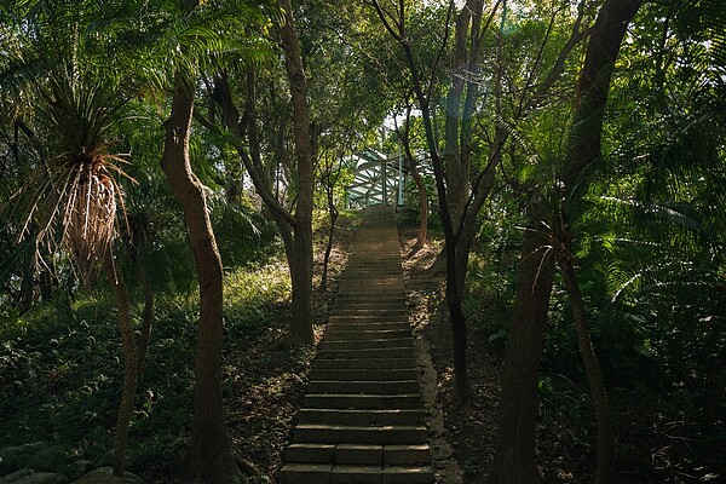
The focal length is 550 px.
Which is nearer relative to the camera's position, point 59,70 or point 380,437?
point 59,70

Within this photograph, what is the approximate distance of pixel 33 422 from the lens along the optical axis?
300 inches

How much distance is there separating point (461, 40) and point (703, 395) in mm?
7209

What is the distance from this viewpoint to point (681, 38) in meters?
4.51

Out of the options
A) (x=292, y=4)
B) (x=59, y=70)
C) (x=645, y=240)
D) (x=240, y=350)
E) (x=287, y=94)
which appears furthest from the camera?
(x=287, y=94)

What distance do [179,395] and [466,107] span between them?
22.2 feet

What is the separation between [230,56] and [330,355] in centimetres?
542

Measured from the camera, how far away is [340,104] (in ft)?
47.9

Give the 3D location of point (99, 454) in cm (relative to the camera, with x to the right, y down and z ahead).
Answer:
(-309, 249, 645)

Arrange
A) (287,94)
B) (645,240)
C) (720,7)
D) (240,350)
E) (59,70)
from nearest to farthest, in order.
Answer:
1. (720,7)
2. (59,70)
3. (645,240)
4. (240,350)
5. (287,94)

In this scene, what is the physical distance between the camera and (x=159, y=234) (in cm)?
810

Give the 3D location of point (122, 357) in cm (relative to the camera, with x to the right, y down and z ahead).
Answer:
(-411, 198, 941)

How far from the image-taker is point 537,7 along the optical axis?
9.77 meters

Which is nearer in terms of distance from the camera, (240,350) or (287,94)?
(240,350)

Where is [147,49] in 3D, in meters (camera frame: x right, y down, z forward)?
(-2.03, -1.81, 5.16)

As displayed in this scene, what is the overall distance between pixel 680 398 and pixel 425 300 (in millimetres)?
6125

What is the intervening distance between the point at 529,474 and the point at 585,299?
11.6 feet

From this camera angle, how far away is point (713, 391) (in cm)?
634

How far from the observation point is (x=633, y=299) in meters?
7.11

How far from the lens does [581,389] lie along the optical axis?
7.73 meters

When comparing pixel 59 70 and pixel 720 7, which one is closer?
pixel 720 7

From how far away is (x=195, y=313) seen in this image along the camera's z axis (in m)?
11.2

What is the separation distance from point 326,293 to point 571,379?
21.6ft
